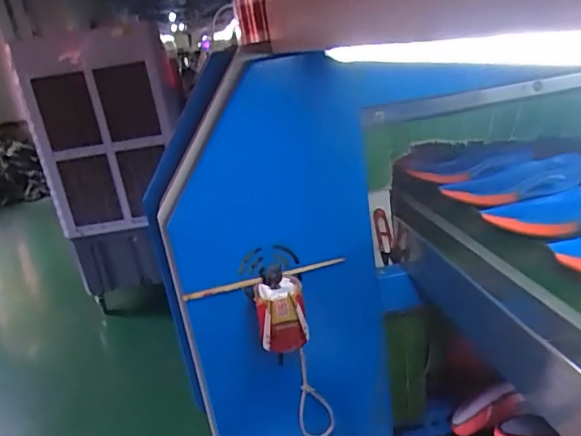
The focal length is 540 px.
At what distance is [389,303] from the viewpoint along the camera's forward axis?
2.683ft

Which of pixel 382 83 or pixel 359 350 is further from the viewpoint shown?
pixel 359 350

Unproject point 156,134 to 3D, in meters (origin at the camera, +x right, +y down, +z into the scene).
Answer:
(-0.693, -0.430, 2.844)

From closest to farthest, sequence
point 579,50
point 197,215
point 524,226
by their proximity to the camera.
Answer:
point 524,226
point 579,50
point 197,215

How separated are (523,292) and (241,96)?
459 millimetres

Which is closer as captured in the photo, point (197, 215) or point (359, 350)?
point (359, 350)

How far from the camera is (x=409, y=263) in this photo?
789 mm

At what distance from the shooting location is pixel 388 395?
91.8cm

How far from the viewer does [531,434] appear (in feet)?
2.422

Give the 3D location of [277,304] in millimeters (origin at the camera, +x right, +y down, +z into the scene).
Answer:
(-17, 112, 695)

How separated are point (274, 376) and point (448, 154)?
458 mm

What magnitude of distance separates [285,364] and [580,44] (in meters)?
0.604

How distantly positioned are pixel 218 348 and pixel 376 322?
26.7 cm

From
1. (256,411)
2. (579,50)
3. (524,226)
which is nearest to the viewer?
(524,226)

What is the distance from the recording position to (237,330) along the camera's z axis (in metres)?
0.785

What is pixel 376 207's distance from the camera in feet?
2.586

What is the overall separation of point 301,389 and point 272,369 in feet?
0.181

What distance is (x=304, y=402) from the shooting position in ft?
2.696

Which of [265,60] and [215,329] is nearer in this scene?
[265,60]

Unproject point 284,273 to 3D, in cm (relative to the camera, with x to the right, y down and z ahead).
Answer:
(-0.9, 7.7, 75.2)

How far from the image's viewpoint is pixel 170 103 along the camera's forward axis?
9.343 ft

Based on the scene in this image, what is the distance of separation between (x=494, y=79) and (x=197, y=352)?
22.45 inches

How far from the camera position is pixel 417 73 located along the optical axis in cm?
67.8
